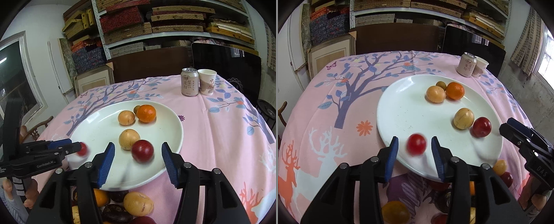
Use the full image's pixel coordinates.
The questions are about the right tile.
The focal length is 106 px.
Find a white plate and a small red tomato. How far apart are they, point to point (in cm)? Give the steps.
White plate: at (398, 110), depth ≈ 20.5 cm
Small red tomato: at (416, 144), depth ≈ 13.2 cm
Gap in the image plane ≈ 5.6 cm
Depth gap = 20.5 − 13.2 = 7.3 cm
Total distance = √(gap in the image plane² + depth gap²) = √(5.6² + 7.3²) = 9.2 cm
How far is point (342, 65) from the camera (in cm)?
33.2
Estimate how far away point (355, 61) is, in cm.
35.3
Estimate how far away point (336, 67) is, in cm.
32.6
